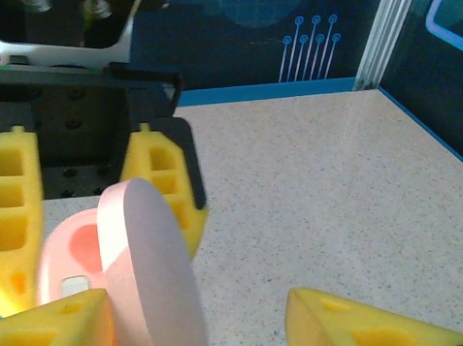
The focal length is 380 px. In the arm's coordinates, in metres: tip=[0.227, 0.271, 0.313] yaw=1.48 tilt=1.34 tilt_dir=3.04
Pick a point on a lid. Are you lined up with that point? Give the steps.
Lid: pixel (158, 289)
Where the gripper would land if lowered vertically: (198, 323)
Gap right in the image: about -0.010 m
Gap up in the image: about 0.002 m
Image right, in the arm's axes = (cos(yaw), sin(yaw)) = (cos(1.48), sin(1.48)) = (0.091, 0.996)
Image up, in the arm's axes = (-sin(yaw), cos(yaw)) = (-0.996, 0.091)
Move = gap right * image right + gap up * image up = -0.010 * (0.091, 0.996) + 0.002 * (-0.996, 0.091) = (-0.003, -0.010) m
Goal = tip + move = (0.227, 0.271) + (-0.003, -0.010) = (0.224, 0.261) m
Length of the move = sqrt((-0.003)^2 + (-0.010)^2) = 0.010 m
Lined up (within 0.02 m)? 0.010 < 0.02, so yes
